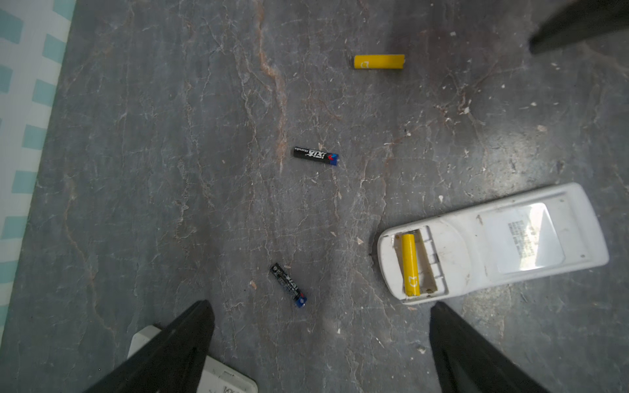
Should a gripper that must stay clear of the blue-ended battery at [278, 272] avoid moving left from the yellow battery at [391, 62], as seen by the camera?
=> Yes
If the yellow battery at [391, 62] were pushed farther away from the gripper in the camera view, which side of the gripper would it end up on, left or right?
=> Right
